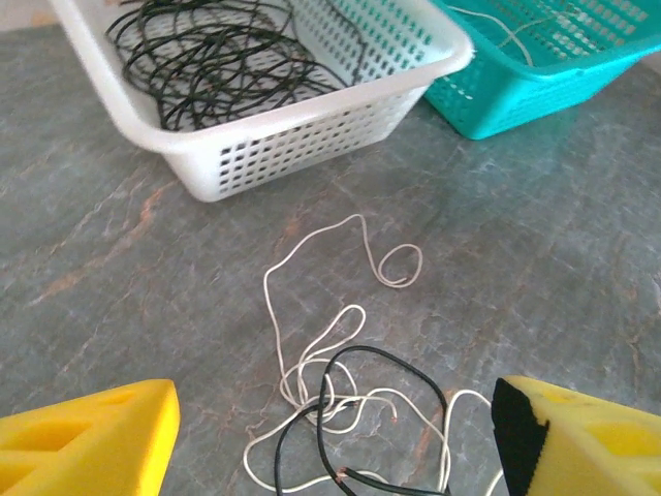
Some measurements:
A straight line from the point at [657, 240] to the grey table @ [538, 258] would be 13 cm long.
A straight line from the point at [318, 36] to the point at [539, 279] would be 33 cm long.
A straight line from the point at [33, 291] to the point at [124, 48] would be 26 cm long.
A straight line from the point at [623, 441] to the point at [495, 41] would be 56 cm long.
In this image, the depth of the grey table @ [538, 258] is roughly 34 cm.
The picture puts the point at [657, 240] at a depth of 37 cm.
